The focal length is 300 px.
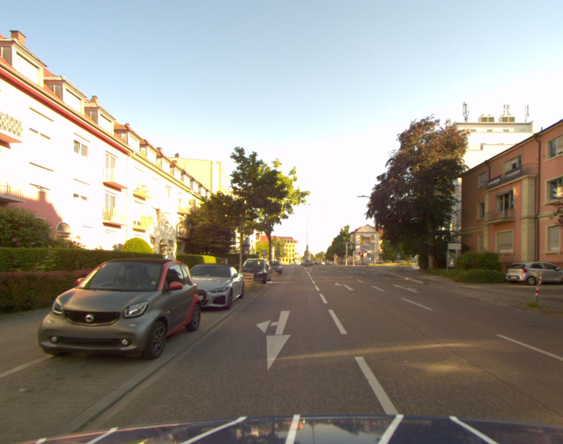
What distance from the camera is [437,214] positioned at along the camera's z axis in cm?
2991

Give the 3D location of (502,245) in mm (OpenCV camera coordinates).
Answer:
(19886, 2160, 26125)

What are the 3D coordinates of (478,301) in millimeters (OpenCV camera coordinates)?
(8684, 3500, 12559)

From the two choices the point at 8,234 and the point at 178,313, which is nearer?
the point at 178,313

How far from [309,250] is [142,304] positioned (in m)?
66.0

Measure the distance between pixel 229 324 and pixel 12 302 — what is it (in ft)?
17.3

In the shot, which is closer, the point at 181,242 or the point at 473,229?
the point at 473,229

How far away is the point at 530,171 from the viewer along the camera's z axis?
24.3 metres

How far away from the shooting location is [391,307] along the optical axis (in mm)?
10130

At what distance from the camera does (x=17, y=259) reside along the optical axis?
1220 cm

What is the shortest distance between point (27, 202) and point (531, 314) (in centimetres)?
2343

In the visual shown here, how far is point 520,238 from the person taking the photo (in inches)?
941

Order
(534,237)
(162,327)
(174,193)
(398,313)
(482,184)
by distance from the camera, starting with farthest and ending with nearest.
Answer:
(174,193)
(482,184)
(534,237)
(398,313)
(162,327)

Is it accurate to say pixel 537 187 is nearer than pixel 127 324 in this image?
No

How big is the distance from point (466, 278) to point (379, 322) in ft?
55.0

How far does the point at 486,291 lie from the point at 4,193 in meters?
25.7

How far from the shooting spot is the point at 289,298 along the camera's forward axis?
41.5 feet

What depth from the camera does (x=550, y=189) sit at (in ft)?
73.4

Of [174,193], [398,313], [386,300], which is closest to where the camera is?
[398,313]

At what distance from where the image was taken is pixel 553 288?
16.8 metres

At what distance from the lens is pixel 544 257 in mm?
21931

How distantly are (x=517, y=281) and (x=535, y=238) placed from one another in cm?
704

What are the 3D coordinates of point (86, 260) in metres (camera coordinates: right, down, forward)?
(-7.39, 1.54, 11.94)
